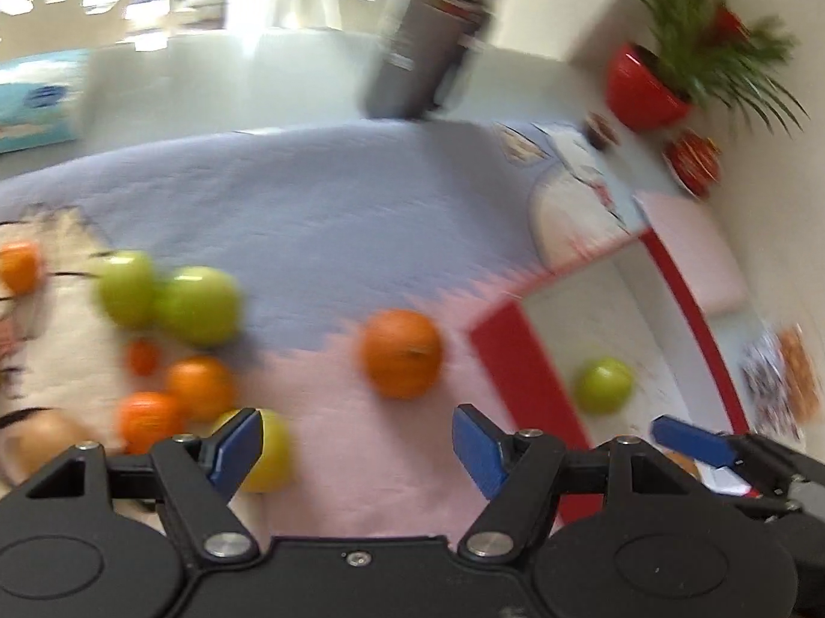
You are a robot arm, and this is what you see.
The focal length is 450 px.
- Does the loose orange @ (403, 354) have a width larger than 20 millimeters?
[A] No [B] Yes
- [B]
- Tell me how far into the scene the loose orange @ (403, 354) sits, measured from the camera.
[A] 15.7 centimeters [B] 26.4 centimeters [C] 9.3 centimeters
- [B]
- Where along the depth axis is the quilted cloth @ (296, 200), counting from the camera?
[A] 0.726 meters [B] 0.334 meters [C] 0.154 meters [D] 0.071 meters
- [B]
